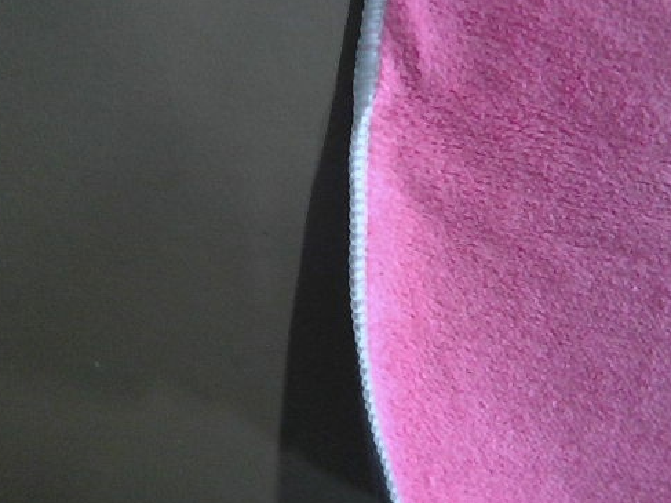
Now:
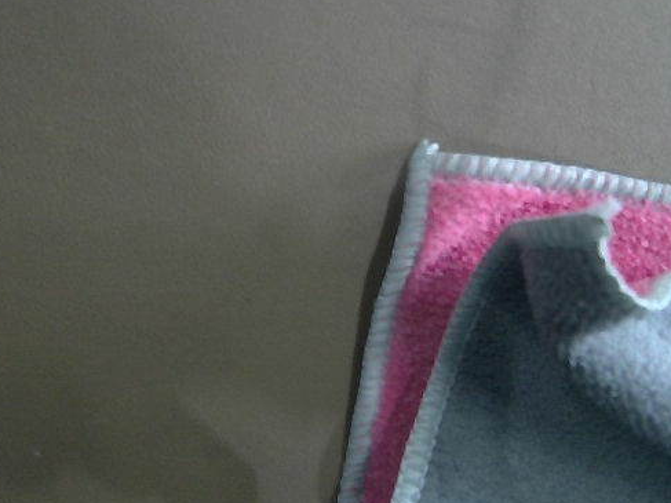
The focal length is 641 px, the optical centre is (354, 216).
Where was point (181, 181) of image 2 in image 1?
[208, 140]
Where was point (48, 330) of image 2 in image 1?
[105, 265]
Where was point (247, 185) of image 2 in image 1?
[261, 142]
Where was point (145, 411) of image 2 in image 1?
[184, 332]
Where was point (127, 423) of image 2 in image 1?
[170, 342]
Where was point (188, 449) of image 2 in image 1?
[220, 364]
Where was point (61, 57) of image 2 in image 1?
[111, 45]
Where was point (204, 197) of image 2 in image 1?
[227, 153]
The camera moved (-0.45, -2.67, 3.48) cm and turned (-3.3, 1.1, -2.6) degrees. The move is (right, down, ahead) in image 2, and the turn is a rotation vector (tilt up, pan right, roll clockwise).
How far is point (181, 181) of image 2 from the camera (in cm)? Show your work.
Match in image 1: (208, 140)
Lens distortion: small
Without the rotation = (208, 140) rotated by (3.3, -1.1, 2.6) degrees = (198, 95)
Shift in y = 95 - 181 = -86 px
Pixels from centre = 95 - 216 = -121 px
Depth = (focal length * move down - pixels from centre * move ahead) / shift = (641 * (-2.67) - (-121) * 3.48) / (-86) = (-1711.47 - (-421.08)) / (-86) = -1290.39 / (-86) = 15.0 cm
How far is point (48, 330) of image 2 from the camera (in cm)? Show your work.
Match in image 1: (105, 265)
Lens distortion: small
Without the rotation = (105, 265) rotated by (3.3, -1.1, 2.6) degrees = (90, 217)
Shift in y = 217 - 330 = -113 px
Pixels from centre = 217 - 216 = 1 px
Depth = (focal length * move down - pixels from centre * move ahead) / shift = (641 * (-2.67) - 1 * 3.48) / (-113) = (-1711.47 - 3.48) / (-113) = -1714.95 / (-113) = 15.2 cm
